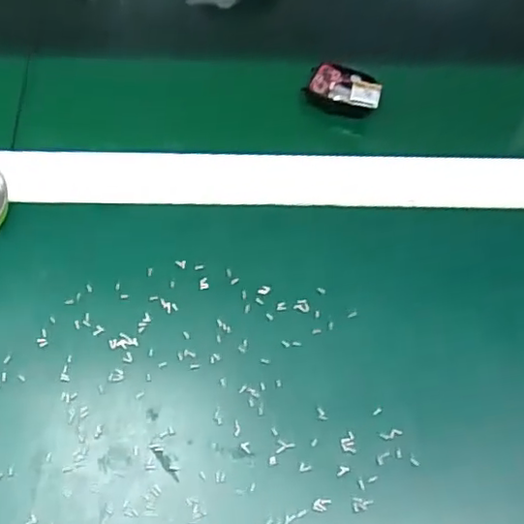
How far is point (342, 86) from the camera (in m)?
0.424
